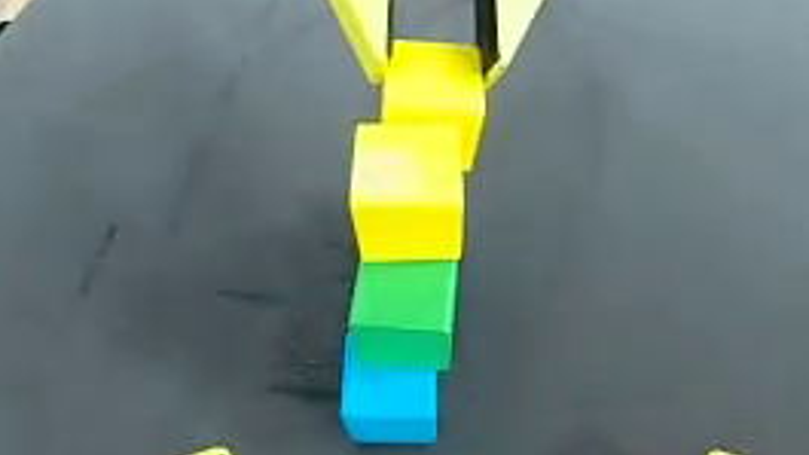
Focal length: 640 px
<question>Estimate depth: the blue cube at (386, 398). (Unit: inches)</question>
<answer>7.9 in</answer>
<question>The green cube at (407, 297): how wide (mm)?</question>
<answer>30 mm</answer>
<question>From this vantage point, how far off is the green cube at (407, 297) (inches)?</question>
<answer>7.5 in</answer>
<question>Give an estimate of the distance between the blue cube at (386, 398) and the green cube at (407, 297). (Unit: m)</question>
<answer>0.037 m</answer>
